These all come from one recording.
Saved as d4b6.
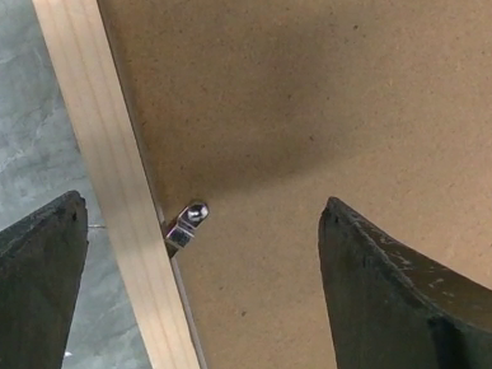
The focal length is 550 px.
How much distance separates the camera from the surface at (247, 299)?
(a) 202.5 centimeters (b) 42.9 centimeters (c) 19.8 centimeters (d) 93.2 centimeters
(c)
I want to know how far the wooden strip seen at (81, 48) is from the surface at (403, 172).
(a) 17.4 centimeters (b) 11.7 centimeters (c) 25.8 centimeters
(b)
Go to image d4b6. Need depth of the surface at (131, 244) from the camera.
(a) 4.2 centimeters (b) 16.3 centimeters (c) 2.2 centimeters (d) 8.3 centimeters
(b)
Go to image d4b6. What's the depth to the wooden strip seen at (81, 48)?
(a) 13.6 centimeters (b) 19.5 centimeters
(a)
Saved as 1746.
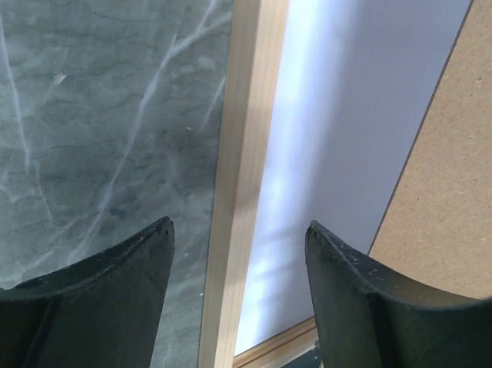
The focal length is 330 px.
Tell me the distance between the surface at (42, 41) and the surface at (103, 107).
2.9 centimeters
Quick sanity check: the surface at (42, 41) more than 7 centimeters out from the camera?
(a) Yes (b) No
(a)
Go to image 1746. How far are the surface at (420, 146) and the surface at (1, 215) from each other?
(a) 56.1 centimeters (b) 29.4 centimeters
(b)
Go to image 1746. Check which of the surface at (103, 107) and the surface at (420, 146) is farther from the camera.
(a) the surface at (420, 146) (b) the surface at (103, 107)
(a)
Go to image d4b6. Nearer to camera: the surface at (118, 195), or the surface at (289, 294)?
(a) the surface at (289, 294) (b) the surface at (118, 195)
(b)
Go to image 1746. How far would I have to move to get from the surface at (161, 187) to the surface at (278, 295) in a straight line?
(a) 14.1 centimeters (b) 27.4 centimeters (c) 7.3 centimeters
(a)
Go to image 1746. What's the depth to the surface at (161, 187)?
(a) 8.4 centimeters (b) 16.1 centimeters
(b)
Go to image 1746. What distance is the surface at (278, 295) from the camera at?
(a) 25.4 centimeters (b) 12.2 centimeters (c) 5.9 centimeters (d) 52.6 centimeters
(a)
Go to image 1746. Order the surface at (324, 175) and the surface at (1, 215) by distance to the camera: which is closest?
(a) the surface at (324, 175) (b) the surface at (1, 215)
(b)
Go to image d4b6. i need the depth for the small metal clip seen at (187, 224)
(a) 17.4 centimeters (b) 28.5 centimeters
(a)
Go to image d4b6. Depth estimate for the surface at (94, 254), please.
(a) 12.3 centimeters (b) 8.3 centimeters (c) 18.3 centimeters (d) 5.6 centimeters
(c)
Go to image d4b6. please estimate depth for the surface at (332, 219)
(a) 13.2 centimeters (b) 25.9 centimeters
(a)
